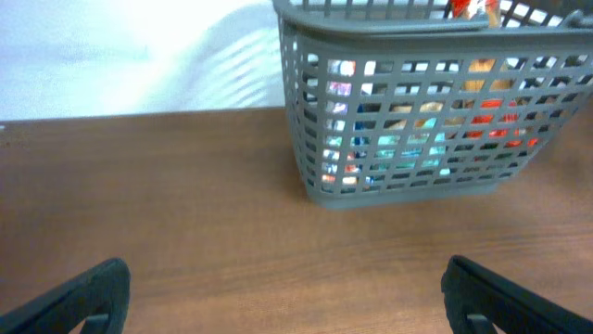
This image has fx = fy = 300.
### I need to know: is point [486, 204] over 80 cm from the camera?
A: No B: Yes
A: No

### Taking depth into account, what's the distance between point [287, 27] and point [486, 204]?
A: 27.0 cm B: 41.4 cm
B: 41.4 cm

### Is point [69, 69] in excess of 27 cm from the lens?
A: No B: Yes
B: Yes

